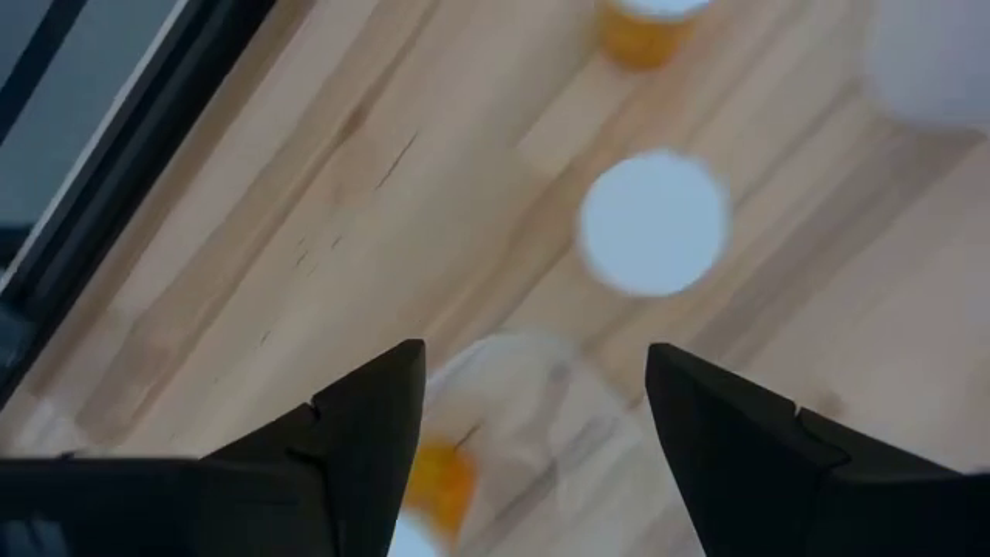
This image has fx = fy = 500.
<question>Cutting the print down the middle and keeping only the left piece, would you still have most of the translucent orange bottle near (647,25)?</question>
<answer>No</answer>
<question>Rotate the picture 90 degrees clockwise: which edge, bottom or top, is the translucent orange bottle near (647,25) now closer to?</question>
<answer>Bottom</answer>
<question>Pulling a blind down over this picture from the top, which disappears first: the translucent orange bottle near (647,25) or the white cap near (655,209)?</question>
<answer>The translucent orange bottle</answer>
